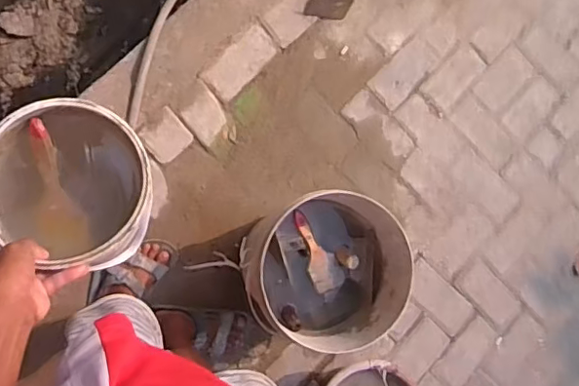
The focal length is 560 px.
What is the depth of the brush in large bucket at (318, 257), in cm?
121.3
